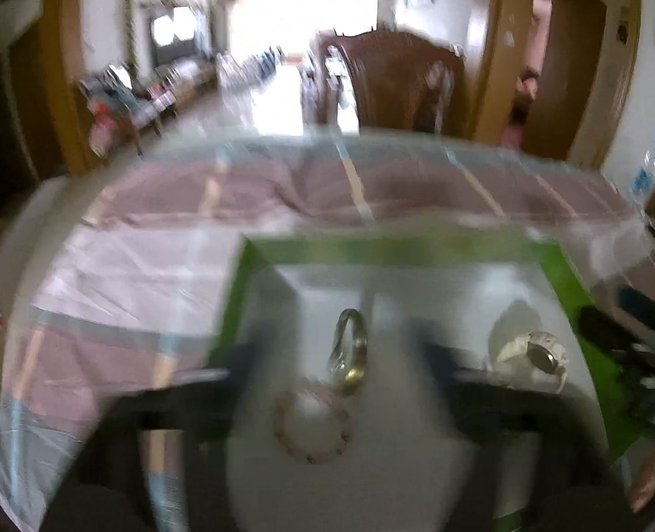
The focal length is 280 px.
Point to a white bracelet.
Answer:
(534, 359)

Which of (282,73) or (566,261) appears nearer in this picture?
(566,261)

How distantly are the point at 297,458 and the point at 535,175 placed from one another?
60.4 cm

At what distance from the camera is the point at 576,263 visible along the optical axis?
26.8 centimetres

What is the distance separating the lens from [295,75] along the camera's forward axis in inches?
158.72

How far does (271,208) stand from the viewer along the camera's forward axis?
1.054 ft

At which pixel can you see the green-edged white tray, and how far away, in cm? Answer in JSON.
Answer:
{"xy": [384, 252], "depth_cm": 20.2}

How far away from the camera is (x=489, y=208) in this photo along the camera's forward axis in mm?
342

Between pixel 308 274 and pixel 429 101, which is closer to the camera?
pixel 308 274

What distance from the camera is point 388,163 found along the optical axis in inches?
15.88

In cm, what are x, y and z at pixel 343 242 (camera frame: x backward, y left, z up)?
(-19.5, -1.1, 1.6)

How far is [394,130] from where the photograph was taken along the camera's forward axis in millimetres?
745

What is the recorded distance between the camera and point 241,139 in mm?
451

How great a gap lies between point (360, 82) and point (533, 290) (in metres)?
0.713

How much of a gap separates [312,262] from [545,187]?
1.611 ft

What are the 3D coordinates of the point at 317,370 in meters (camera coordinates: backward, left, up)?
(-0.197, 0.008, -0.077)

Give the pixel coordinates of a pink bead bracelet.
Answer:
(311,425)

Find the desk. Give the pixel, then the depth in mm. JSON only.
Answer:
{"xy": [110, 280], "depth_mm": 242}

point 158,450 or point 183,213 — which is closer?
point 158,450

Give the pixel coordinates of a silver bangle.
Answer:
[349,353]

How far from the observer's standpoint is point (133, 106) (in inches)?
73.93

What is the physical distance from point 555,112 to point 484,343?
10.462 ft
